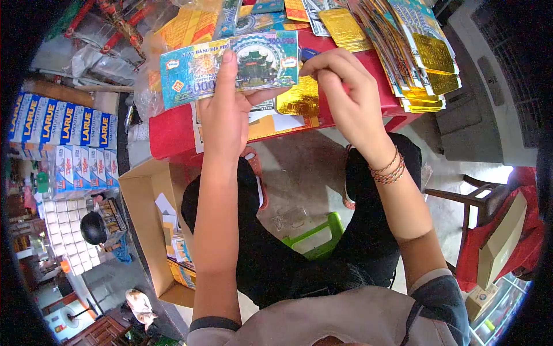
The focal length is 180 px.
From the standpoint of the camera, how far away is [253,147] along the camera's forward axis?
0.755 m

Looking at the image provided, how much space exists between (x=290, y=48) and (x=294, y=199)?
2.164 ft

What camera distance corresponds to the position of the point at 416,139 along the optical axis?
66.7cm

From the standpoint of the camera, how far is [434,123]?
1.987ft

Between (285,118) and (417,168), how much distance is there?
0.277 m

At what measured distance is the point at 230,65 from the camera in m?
0.141

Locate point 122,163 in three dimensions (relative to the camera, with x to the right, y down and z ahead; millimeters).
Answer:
(-984, -90, 794)

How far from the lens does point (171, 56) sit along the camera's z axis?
12.4 cm

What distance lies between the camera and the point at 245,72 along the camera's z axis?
15.7 cm

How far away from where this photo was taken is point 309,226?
75.5cm

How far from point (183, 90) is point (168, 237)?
95.5 cm

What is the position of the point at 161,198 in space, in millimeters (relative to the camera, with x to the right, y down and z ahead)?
(-664, 115, 846)

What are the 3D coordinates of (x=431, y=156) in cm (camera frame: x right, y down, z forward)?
(79.3, -11.4, 65.9)

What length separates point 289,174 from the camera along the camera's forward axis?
0.752 metres

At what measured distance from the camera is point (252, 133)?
0.871 feet
